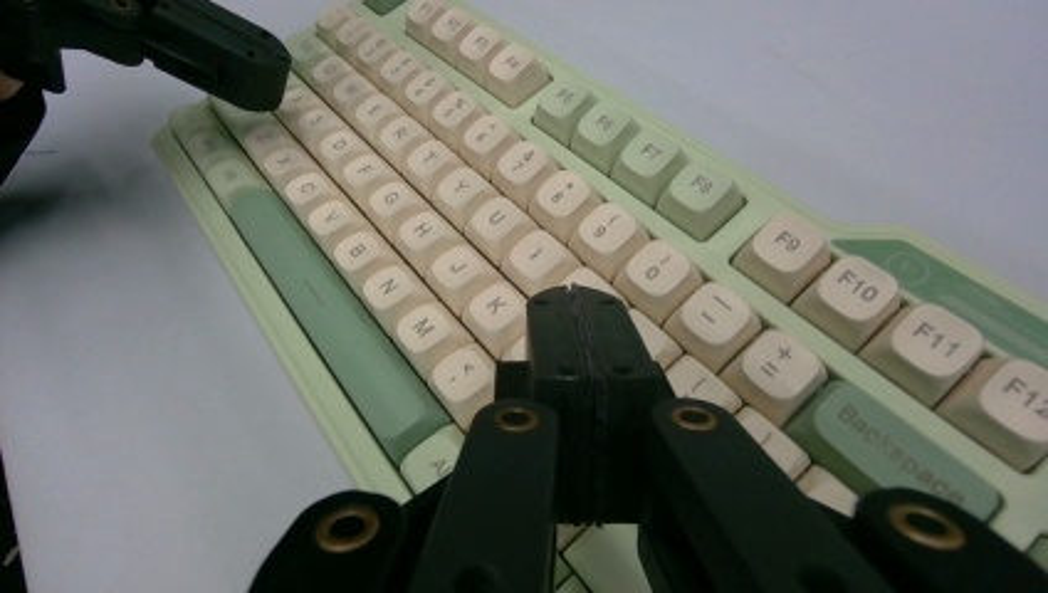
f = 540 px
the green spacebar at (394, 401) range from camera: 141 mm
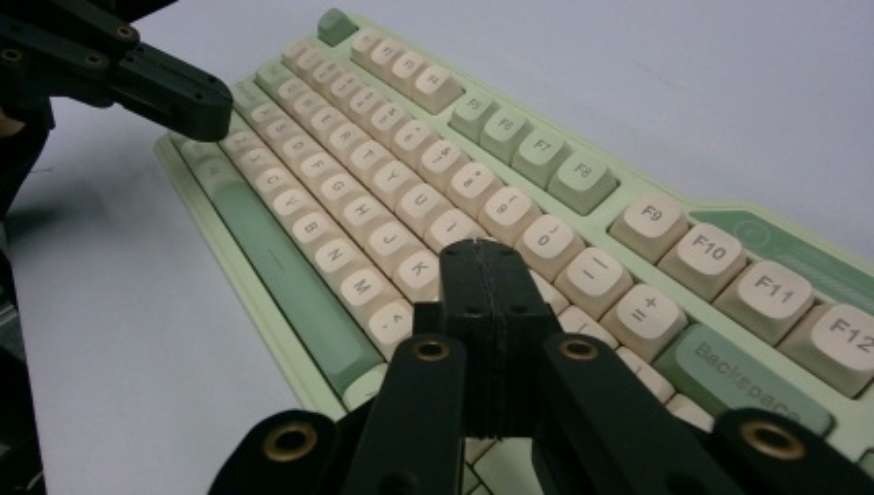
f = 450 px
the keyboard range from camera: 190 mm
